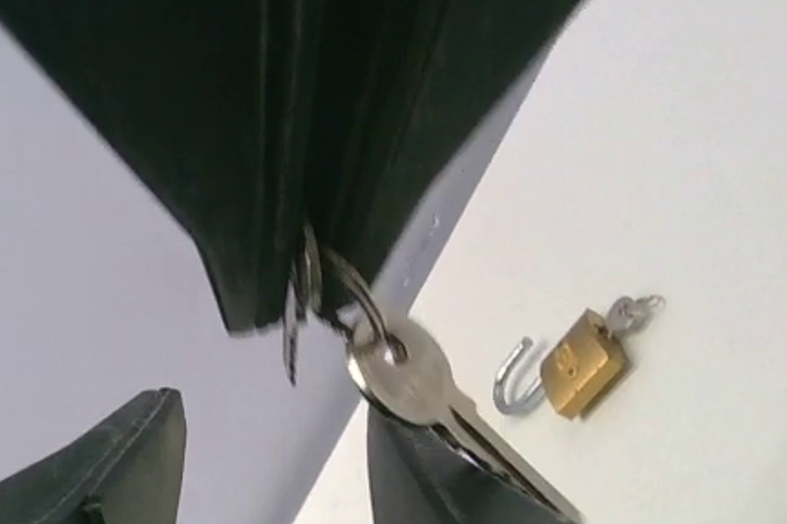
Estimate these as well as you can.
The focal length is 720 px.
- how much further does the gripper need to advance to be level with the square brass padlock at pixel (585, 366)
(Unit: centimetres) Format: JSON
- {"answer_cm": 12.1}
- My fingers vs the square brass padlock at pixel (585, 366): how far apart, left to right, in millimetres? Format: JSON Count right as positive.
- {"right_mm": 143}
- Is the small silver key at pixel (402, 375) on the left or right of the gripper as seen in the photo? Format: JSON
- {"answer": "right"}
